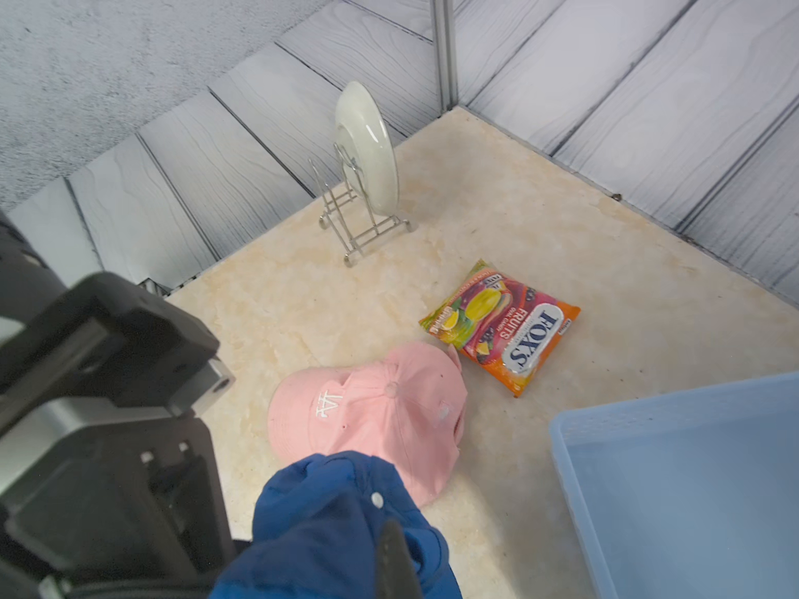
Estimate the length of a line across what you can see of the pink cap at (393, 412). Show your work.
Real size ≈ 24.9 cm
Endpoints: (284, 379), (461, 434)
Size in the image = √((461 - 284)² + (434 - 379)²) = 185 px
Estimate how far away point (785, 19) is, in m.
0.303
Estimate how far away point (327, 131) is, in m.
0.673
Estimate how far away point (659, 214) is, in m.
0.475
